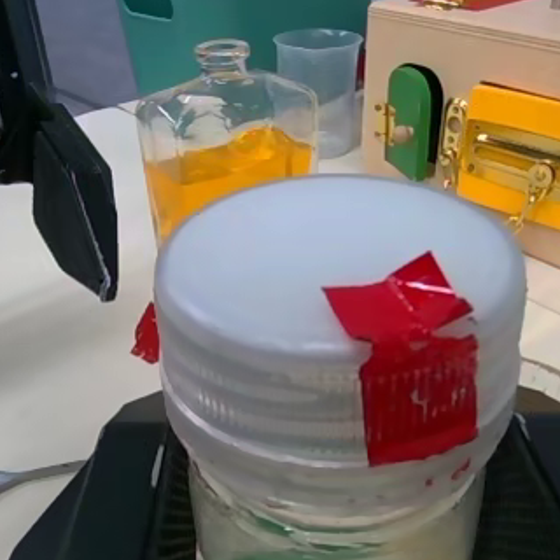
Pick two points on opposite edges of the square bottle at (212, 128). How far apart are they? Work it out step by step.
Real size: about 10.0 cm
Edges: (143, 162), (301, 86)
Apparent size = sqrt((301 - 143)^2 + (162 - 86)^2) = 175 px
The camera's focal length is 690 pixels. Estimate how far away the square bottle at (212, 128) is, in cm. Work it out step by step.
Depth = focal length * real size / apparent size = 690 * 10.0 / 175 = 39.4 cm
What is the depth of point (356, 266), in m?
0.062
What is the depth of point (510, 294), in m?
0.061
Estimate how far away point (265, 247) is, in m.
0.064
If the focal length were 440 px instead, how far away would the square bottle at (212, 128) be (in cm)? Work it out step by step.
Depth = focal length * real size / apparent size = 440 * 10.0 / 175 = 25.1 cm
